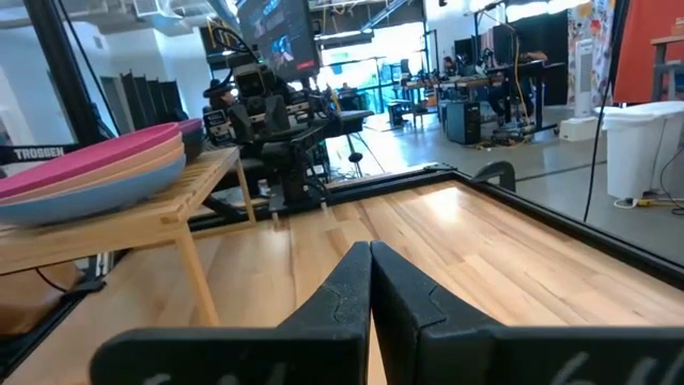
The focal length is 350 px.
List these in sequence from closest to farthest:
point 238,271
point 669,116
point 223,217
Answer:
point 238,271
point 223,217
point 669,116

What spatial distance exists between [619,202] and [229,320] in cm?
289.2

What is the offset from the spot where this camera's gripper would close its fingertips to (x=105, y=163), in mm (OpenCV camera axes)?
(-221, -47, 200)

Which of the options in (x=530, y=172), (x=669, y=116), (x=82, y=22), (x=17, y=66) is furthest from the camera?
(x=82, y=22)

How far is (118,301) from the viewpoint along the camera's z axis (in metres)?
0.519

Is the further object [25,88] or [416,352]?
[25,88]

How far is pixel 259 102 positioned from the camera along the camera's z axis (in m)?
0.590

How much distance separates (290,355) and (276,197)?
2.613 ft

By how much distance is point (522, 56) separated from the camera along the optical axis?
437.7 cm

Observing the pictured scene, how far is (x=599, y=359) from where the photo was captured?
36 mm

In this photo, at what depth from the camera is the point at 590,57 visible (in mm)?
4158

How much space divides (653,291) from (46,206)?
58.4 cm

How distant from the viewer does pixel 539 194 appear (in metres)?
2.744

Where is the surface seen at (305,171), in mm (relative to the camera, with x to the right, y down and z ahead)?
(-75, -51, 759)

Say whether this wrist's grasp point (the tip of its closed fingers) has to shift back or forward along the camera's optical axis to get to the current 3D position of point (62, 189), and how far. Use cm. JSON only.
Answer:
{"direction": "forward", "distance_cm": 18.6}

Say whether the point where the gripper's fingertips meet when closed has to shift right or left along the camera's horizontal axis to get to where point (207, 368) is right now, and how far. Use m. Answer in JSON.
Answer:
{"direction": "left", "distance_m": 0.024}

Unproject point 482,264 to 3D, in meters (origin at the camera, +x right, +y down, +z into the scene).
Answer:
(0.188, 0.091, 0.452)

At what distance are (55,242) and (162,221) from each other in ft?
0.312

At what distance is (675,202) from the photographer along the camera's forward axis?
2.240 meters

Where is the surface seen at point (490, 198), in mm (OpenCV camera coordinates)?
(290, 7, 665)

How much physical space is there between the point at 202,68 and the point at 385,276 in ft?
18.203

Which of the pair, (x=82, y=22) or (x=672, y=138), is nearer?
(x=672, y=138)

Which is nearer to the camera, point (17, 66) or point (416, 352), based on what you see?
point (416, 352)

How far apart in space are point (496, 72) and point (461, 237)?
4.654m

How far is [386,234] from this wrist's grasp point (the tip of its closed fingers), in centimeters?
48.2

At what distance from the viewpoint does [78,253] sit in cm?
31.4

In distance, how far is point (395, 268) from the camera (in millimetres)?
84
